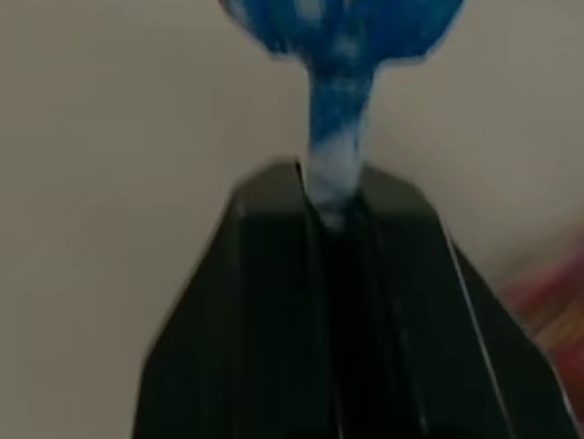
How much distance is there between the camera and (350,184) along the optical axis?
85 millimetres

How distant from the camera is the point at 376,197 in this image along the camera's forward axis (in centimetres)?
8.2

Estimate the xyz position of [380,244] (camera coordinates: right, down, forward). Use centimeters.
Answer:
(0.8, 0.2, 7.4)

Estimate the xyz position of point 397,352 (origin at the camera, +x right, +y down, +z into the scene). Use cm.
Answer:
(0.8, 1.0, 6.6)

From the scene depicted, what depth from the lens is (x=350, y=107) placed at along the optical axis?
3.32 inches

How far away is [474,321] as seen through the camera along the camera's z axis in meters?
0.069

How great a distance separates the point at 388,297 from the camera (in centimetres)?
6.9

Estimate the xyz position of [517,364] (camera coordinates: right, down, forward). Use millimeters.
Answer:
(18, 11, 67)

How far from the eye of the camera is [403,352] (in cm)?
6.5

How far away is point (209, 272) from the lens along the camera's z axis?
73 millimetres

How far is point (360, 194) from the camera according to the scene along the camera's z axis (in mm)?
84

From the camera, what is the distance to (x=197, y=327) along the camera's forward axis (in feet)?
0.223
